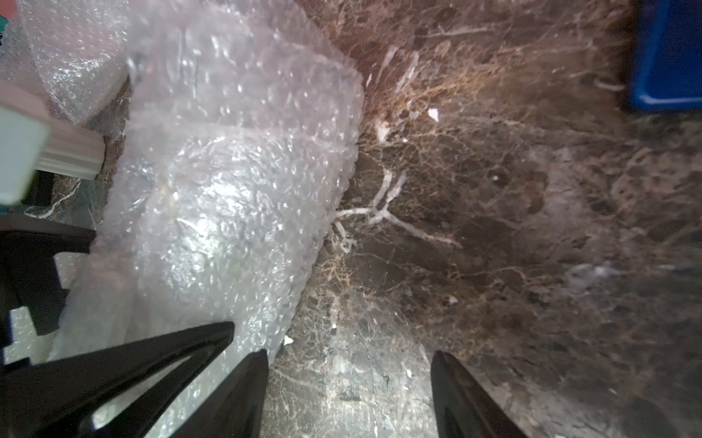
Would the gripper have to move left or right to meet the bubble wrap sheet at (235, 166)? Tell me briefly. left
Compute the distance along the gripper's forward axis from the finger tips to the bubble wrap sheet at (235, 166). Tell me briefly. 4.8cm along the approach axis.
